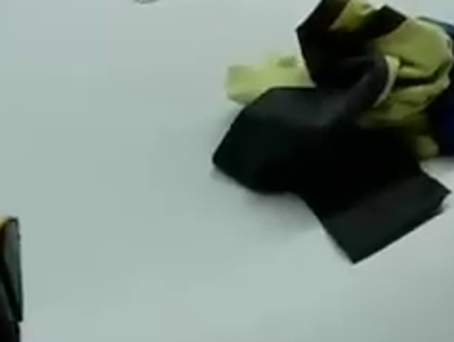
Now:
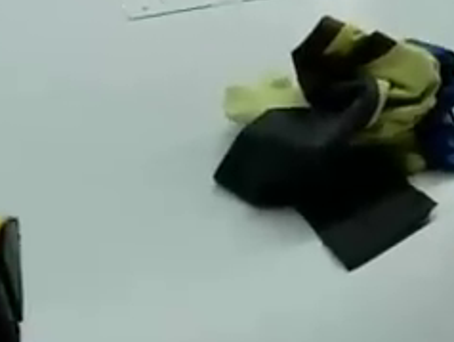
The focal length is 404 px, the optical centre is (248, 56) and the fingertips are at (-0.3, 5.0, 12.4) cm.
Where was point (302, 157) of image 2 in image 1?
[305, 136]
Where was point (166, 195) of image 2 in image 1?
[163, 180]
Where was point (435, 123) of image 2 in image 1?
[449, 104]
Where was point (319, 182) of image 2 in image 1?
[323, 165]
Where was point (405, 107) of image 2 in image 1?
[416, 87]
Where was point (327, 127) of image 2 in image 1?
[332, 104]
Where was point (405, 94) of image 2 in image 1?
[416, 73]
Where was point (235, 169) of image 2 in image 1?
[234, 150]
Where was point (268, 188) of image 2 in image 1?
[267, 170]
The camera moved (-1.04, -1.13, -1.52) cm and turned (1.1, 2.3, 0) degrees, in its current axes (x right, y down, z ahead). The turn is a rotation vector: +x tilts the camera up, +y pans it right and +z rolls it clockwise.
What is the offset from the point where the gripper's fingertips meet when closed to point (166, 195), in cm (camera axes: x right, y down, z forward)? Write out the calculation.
Same point in image 1: (163, 180)
Lens distortion: large, but it has little effect on this depth
With the camera's turn undone = (163, 180) rotated by (-1.1, -2.3, 0) degrees = (145, 190)
Parallax in x = 145 - 166 = -21 px
Pixels from centre = 145 - 248 = -103 px
Depth = (focal length * move right - pixels from centre * move ahead) / parallax = (404 * (-1.04) - (-103) * (-1.52)) / (-21) = (-420.16 - 156.56) / (-21) = -576.72 / (-21) = 27.5 cm
Right of the camera: about -5.9 cm
Down from the camera: about 10.1 cm
Offset = (right, down, depth) - fingertips = (-5.9, 10.1, 27.5) - (-0.3, 5.0, 12.4) = (-5.6, 5.1, 15.1) cm
Is that point where the fingertips would close? no
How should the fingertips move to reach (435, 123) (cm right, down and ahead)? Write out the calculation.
Same point in image 1: (449, 104)
Lens distortion: too large to triangulate
Depth by eye: about 30.4 cm
Right of the camera: about 15.5 cm
Down from the camera: about 5.5 cm
Offset = (right, down, depth) - fingertips = (15.5, 5.5, 30.4) - (-0.3, 5.0, 12.4) = (15.8, 0.5, 18.0) cm
Is that point where the fingertips would close? no
